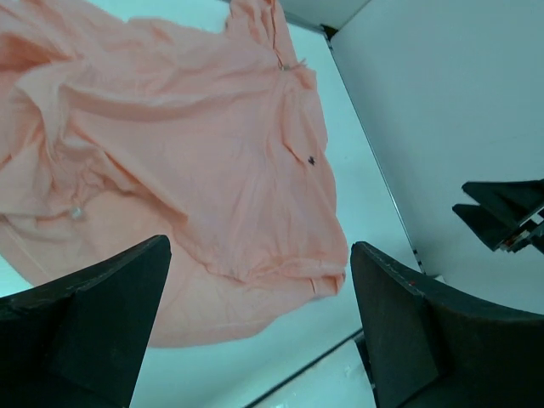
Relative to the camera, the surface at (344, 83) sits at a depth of 892 mm.
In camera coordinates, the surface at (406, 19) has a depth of 819 mm.
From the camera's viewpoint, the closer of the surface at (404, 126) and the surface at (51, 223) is the surface at (51, 223).
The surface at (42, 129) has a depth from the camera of 356 mm.
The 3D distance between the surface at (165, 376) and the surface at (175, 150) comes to 276 mm.
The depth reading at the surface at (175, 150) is 446 mm.
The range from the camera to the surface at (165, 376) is 371 mm.
